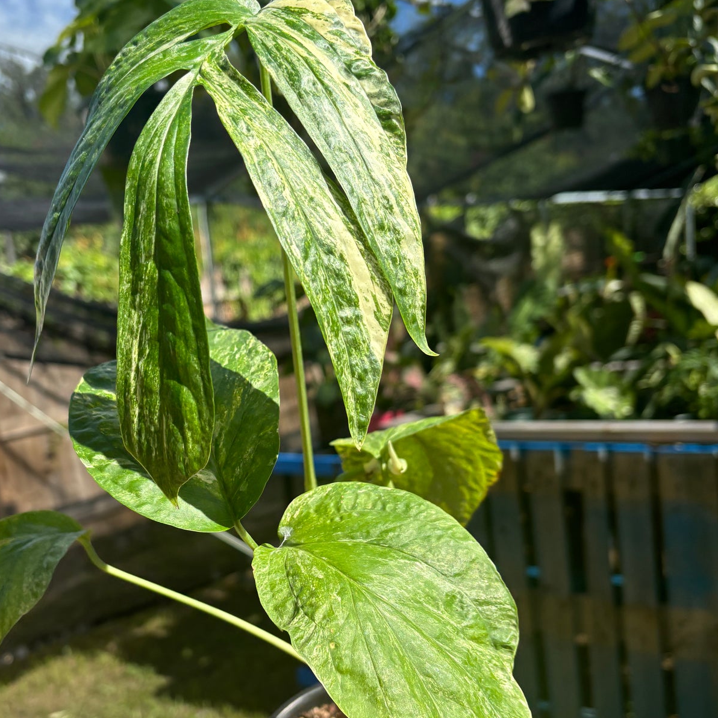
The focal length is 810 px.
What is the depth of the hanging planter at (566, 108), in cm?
294.9
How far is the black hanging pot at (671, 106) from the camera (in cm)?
248.6
